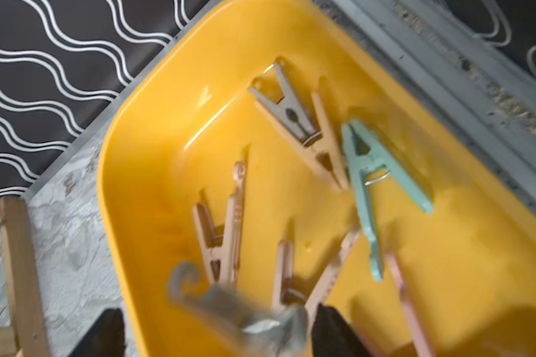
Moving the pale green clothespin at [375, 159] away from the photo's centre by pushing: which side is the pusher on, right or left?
Left.
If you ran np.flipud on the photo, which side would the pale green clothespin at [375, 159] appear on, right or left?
Right.
